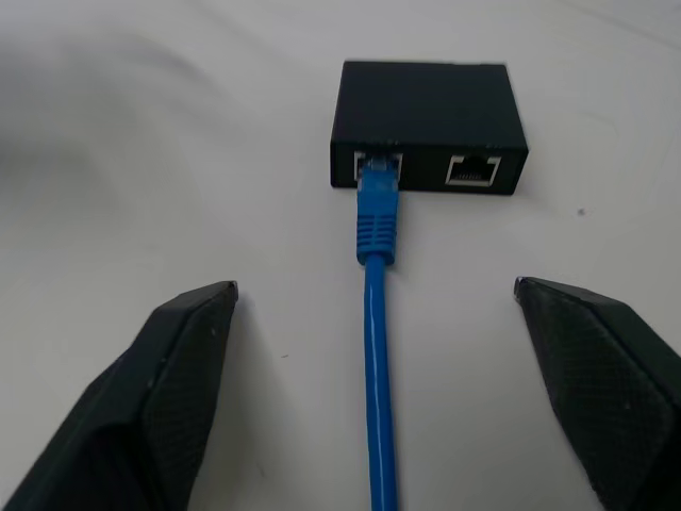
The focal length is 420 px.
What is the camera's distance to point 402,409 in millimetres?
87

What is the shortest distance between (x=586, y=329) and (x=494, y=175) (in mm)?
58

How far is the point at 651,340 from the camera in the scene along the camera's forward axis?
0.214 ft

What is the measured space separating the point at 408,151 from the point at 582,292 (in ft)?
0.184

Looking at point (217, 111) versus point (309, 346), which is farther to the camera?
point (217, 111)

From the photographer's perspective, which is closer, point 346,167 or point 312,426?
point 312,426

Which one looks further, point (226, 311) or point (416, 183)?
point (416, 183)

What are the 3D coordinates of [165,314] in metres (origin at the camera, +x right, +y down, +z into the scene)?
(-0.030, 0.010, 0.074)

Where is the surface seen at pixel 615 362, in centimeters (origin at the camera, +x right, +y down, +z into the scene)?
(4.4, 1.7, 6.5)

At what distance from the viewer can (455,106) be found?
0.402 ft

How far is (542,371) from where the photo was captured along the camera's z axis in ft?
0.294

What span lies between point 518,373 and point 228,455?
0.064 metres

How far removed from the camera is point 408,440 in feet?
0.276

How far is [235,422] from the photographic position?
0.087 metres

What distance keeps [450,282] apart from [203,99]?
0.115 m

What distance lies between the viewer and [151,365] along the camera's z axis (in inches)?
2.45

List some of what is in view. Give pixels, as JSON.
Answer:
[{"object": "blue Ethernet cable", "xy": [378, 352]}]

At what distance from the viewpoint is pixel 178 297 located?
82mm
